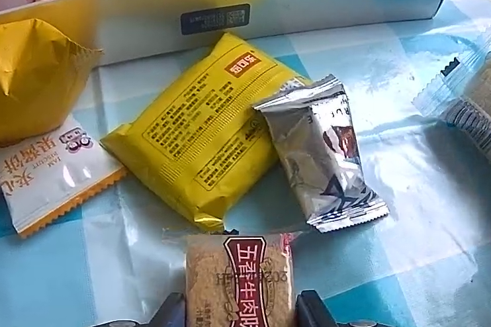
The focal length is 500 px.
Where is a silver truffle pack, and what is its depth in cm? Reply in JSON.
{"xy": [322, 157], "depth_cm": 17.7}
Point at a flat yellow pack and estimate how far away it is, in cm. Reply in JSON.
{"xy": [205, 131], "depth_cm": 19.0}
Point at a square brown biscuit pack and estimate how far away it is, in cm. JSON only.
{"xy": [239, 296], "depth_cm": 14.3}
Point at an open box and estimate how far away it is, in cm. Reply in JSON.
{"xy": [312, 4], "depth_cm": 22.6}
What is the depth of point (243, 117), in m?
0.192
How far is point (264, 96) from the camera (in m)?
0.195
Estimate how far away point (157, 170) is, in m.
0.187
